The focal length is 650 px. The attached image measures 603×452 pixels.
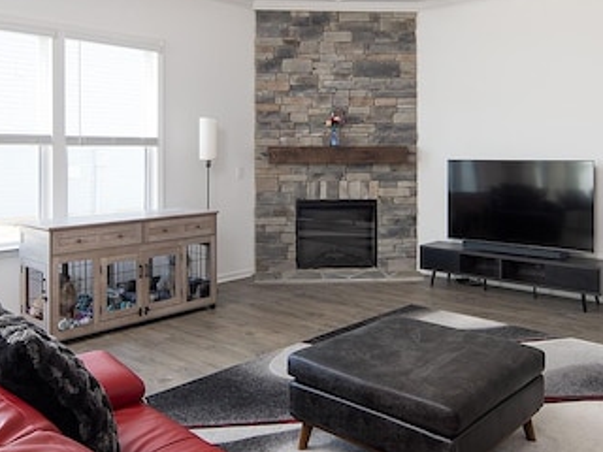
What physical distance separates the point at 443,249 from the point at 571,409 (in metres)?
3.22

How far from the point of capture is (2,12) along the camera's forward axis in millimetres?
4881

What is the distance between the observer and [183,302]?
536 cm

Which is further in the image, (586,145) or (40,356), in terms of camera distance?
(586,145)

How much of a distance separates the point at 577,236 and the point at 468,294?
3.66ft

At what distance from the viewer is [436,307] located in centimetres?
551

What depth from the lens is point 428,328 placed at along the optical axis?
309 cm

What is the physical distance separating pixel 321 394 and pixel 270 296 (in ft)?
11.0

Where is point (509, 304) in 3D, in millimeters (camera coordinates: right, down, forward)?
(1841, 689, 5595)

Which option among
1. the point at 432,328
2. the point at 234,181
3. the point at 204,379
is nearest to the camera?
the point at 432,328

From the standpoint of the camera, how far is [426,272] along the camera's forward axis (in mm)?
6969

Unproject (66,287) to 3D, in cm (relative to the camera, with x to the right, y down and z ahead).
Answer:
(-165, 43, 466)

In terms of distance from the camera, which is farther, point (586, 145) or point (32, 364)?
point (586, 145)

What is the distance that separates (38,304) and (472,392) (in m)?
3.48

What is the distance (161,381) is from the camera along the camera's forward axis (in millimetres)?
3801

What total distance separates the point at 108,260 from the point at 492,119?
3.89m

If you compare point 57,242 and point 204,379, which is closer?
point 204,379

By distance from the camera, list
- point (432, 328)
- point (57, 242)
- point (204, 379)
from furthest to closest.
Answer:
point (57, 242) → point (204, 379) → point (432, 328)

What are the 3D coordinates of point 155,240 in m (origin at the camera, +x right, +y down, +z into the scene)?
(-1.14, 0.11, 5.15)

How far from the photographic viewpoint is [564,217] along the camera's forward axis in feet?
18.5

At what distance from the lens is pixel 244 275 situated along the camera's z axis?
6.85 metres

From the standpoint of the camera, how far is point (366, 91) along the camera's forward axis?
22.6ft

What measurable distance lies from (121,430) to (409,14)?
5.82 metres
